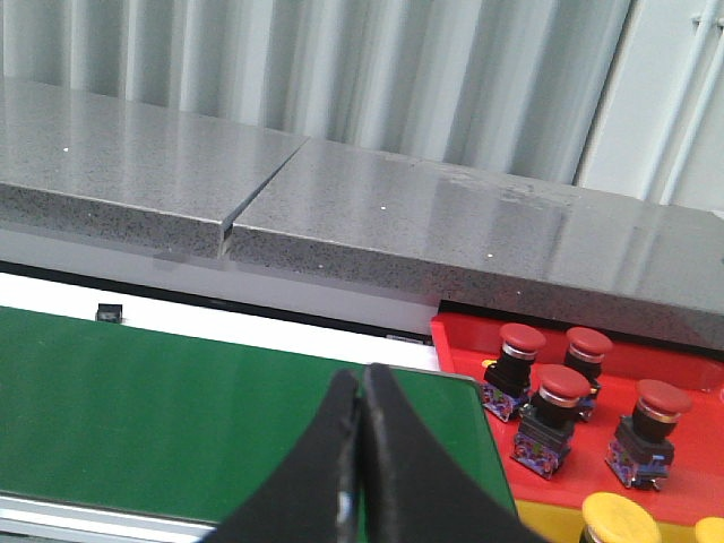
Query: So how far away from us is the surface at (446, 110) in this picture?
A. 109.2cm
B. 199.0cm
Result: A
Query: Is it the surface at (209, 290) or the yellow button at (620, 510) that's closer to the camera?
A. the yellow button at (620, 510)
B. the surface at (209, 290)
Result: A
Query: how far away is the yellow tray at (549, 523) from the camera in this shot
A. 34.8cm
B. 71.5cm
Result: A
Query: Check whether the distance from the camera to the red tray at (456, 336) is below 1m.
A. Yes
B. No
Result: A
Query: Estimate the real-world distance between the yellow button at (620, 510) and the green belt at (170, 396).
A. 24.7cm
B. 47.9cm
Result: A
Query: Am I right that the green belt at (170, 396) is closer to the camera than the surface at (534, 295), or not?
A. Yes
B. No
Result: A
